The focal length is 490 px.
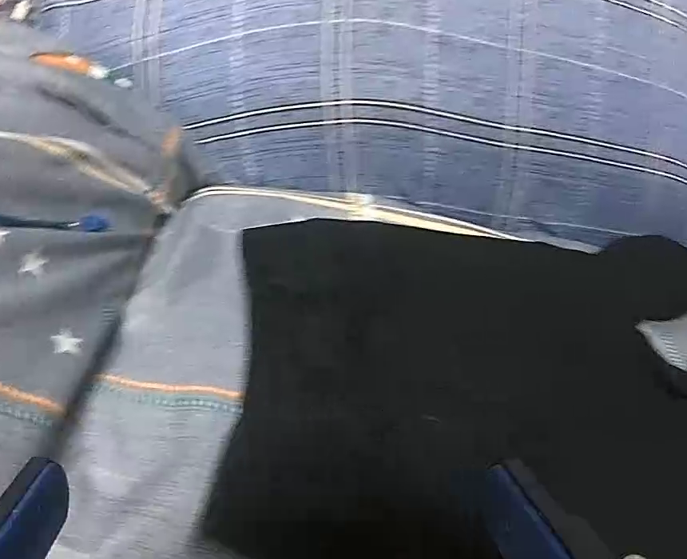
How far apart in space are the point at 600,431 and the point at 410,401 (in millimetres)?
102

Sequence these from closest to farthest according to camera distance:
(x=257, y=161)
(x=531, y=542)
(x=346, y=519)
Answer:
(x=531, y=542) → (x=346, y=519) → (x=257, y=161)

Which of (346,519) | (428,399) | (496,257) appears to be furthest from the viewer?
(496,257)

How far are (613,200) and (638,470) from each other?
30.6 cm

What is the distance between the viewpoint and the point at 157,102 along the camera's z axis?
14.80 inches

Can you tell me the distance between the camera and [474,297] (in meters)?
0.29

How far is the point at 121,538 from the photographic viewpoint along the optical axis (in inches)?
6.61

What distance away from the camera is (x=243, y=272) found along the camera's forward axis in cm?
30.9

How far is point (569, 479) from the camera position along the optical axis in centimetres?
19.6

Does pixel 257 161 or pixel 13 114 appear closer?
pixel 13 114

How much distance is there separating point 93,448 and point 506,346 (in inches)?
8.69

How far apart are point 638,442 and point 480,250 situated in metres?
0.17

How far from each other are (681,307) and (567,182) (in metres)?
0.15

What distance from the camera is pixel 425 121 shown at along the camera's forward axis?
0.39 metres

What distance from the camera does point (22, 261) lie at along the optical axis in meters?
0.21

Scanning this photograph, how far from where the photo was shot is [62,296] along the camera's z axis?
0.23m

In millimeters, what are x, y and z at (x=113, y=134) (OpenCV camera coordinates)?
(-165, -110, 323)

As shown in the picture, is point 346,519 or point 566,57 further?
point 566,57

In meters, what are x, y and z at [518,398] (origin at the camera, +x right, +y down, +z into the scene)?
(0.090, 0.058, 0.233)

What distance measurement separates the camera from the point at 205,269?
31.6cm

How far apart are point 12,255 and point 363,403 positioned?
0.19 m

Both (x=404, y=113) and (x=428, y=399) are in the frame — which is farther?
(x=404, y=113)

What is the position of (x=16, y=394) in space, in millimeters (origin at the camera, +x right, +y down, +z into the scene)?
(-144, 49, 178)
